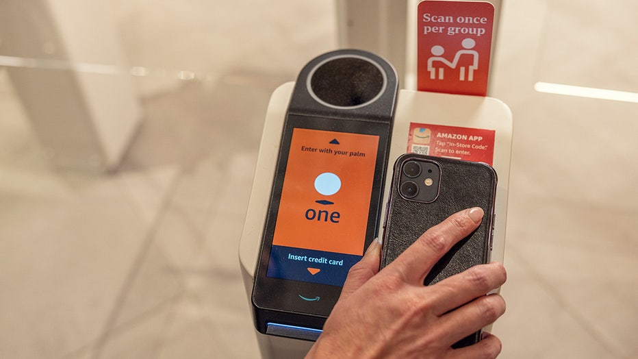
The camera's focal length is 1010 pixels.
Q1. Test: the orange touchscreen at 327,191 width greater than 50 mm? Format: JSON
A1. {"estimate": true}

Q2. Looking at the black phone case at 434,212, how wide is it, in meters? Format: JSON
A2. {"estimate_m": 0.079}

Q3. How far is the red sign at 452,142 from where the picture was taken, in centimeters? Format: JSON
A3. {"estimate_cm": 81.7}

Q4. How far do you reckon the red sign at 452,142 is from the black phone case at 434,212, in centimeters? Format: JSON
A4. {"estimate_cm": 8.7}

